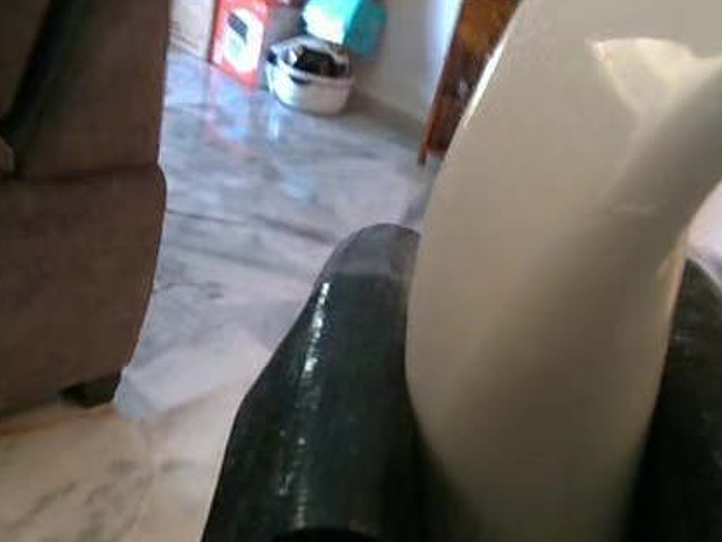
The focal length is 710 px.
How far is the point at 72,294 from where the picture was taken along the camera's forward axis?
990mm

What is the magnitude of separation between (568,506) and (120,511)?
3.631ft

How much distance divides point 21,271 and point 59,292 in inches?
2.67

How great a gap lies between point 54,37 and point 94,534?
665 millimetres

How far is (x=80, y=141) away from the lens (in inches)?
35.68

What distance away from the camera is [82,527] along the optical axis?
101.3 cm

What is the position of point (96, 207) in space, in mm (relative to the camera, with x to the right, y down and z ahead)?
(-349, -85, 946)

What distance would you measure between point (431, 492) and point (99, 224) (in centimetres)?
96.8

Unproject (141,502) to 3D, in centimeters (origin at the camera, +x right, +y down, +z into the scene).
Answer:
(-32.5, 34.3, 107.4)

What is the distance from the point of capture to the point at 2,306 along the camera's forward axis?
3.032 ft

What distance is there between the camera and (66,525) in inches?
39.83

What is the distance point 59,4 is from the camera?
0.852 meters

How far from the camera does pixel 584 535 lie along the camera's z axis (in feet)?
0.201

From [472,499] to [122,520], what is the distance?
1093 millimetres

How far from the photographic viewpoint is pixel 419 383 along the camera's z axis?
0.061m

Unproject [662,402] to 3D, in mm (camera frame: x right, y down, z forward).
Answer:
(27, 12, 62)

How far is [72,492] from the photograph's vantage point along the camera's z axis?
106.5 cm
